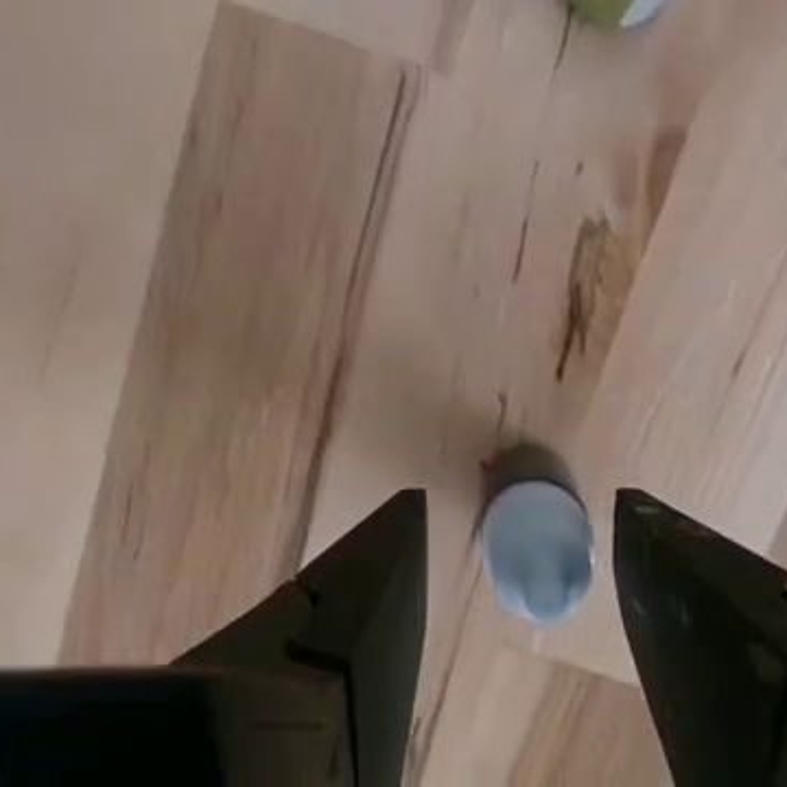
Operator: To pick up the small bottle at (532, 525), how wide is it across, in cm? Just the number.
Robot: 1.6
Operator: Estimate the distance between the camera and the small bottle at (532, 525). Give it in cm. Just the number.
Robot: 10.8
